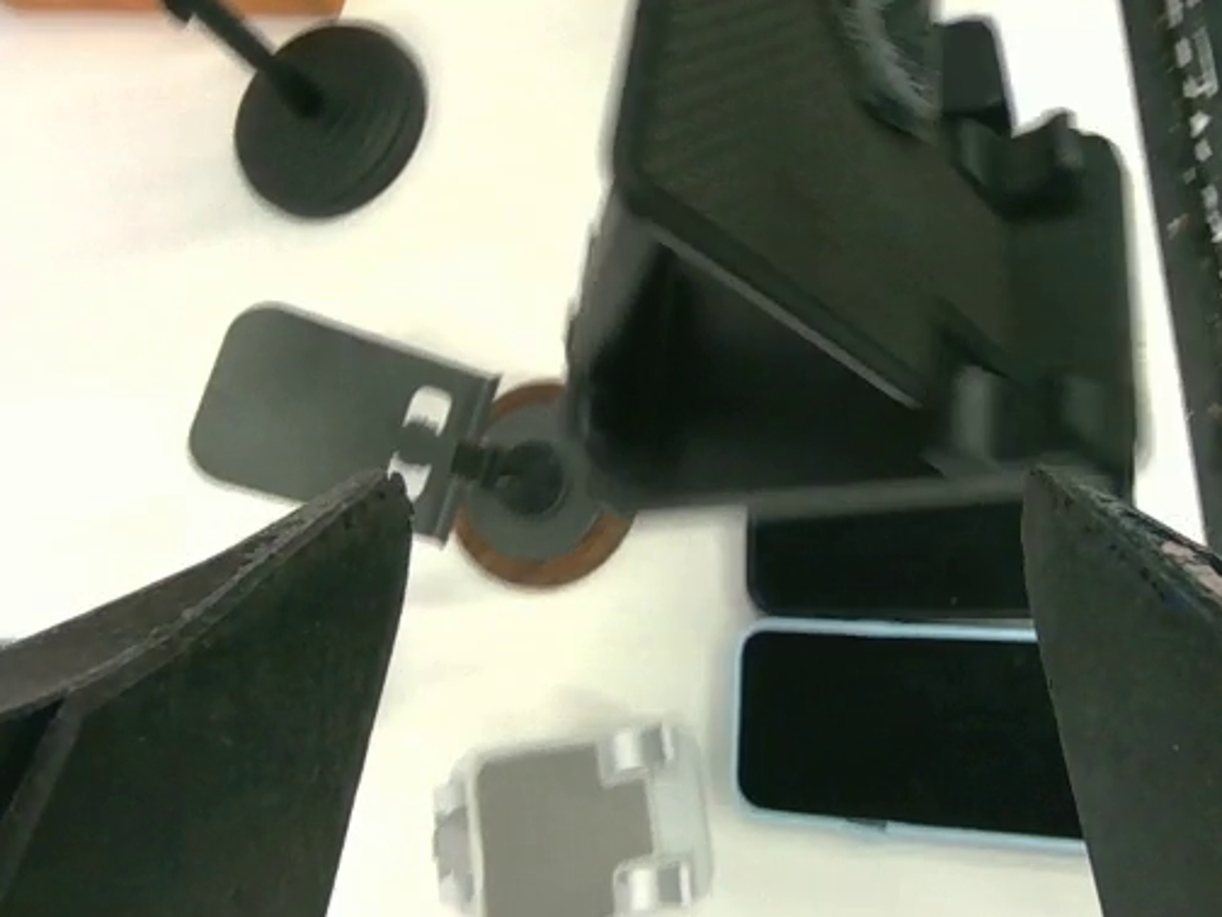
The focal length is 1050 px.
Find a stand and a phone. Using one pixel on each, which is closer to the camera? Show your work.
Stand: at (328, 127), depth ~ 54.5 cm
Phone: at (900, 733), depth ~ 39.3 cm
Depths: 39.3 < 54.5
Closer to the camera: phone
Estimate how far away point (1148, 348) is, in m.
0.41
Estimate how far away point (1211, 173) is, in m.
0.42
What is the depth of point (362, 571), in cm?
12.8
